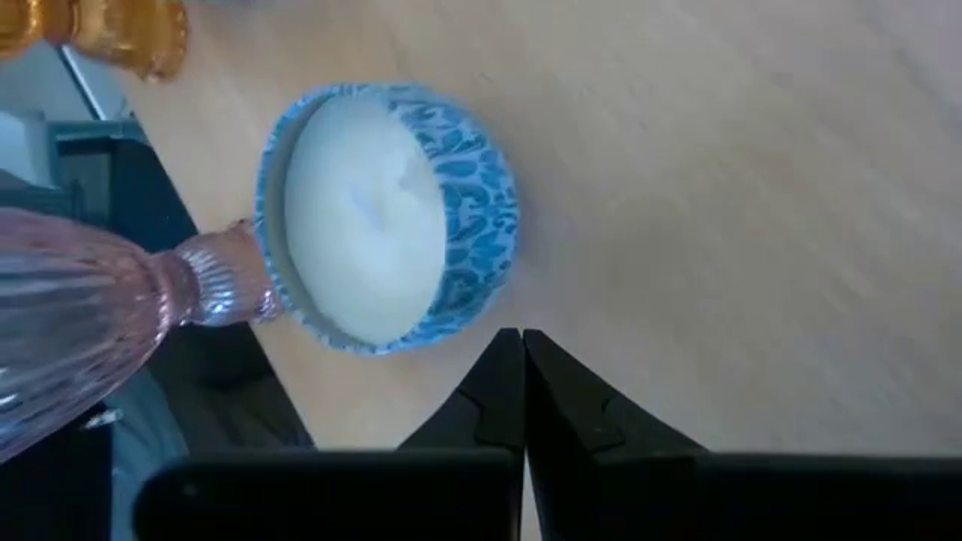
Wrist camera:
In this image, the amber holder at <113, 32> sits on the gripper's left.
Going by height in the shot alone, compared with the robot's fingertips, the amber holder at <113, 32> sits higher.
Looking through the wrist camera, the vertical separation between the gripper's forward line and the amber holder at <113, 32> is 3 inches up.
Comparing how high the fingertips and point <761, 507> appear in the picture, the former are higher.
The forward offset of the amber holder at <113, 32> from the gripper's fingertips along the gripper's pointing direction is 3 inches.
